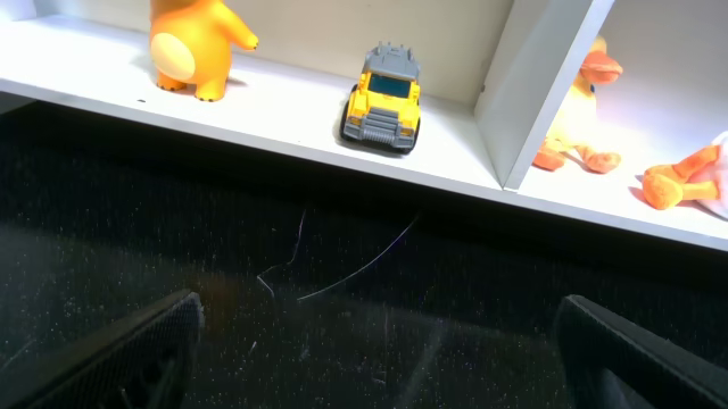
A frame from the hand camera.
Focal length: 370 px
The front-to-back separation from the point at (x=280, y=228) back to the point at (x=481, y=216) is 75 mm.
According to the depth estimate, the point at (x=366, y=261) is 327 mm from the camera.
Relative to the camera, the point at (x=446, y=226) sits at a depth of 391 mm.
